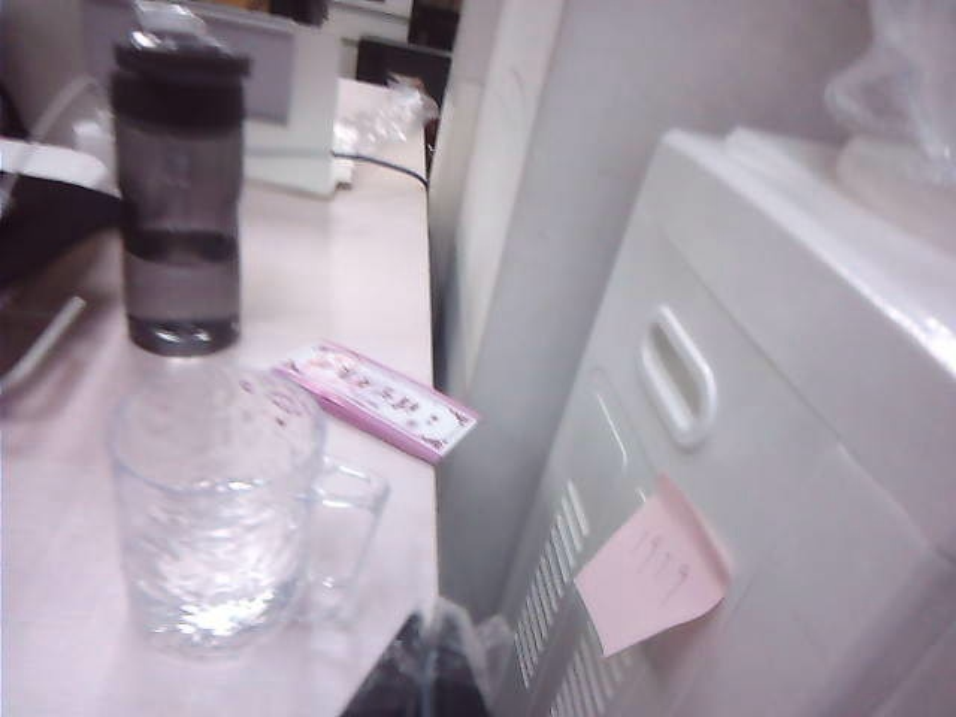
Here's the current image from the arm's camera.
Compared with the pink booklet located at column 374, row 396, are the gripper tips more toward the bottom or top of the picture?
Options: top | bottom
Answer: bottom
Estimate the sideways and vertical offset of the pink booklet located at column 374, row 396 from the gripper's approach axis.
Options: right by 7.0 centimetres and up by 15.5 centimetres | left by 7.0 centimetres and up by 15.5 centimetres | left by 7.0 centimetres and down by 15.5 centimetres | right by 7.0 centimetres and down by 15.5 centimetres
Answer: left by 7.0 centimetres and down by 15.5 centimetres
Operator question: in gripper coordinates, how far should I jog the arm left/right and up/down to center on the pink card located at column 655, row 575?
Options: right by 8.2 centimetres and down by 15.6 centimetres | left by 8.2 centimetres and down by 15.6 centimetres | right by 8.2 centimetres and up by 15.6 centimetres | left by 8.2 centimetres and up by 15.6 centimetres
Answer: right by 8.2 centimetres and down by 15.6 centimetres
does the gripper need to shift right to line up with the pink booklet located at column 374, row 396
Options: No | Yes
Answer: No
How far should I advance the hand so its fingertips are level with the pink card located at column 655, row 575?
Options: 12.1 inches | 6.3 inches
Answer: 6.3 inches
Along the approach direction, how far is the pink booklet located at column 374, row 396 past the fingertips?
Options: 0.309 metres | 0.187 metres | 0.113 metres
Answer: 0.309 metres
